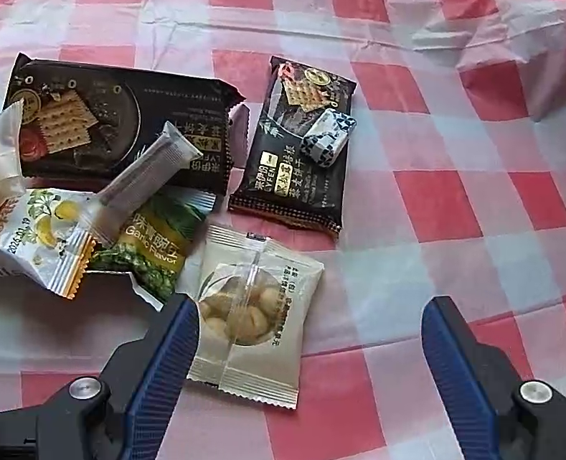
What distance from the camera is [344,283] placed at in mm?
238

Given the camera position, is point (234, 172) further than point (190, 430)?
Yes

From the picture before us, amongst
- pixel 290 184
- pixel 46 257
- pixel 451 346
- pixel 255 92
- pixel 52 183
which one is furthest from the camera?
pixel 255 92

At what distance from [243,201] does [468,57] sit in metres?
0.270

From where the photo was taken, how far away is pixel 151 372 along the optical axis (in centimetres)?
8.6

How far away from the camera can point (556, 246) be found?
29.8 centimetres

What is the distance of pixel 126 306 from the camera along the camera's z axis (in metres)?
0.203

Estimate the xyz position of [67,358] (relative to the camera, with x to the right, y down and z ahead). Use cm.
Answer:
(-10.0, 6.1, 18.2)

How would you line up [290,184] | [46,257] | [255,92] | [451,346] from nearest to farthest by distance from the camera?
[451,346], [46,257], [290,184], [255,92]

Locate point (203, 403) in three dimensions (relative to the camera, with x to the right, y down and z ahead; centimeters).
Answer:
(-3.7, 8.0, 19.0)

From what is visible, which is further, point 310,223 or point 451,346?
point 310,223

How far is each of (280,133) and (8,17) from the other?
9.49 inches

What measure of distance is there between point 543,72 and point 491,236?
0.179 metres

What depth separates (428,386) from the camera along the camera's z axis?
219 millimetres

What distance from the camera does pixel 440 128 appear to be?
325 mm

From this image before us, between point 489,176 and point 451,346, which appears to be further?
point 489,176

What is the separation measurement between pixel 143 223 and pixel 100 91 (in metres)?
0.073

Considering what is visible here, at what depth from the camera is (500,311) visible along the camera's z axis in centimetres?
25.5

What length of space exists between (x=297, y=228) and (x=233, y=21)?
0.188 metres

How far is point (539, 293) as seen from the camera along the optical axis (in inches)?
10.68

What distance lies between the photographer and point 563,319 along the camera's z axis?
26.5 centimetres

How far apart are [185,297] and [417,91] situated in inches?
11.66

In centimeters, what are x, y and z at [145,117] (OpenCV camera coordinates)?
(-7.1, -5.7, 21.5)
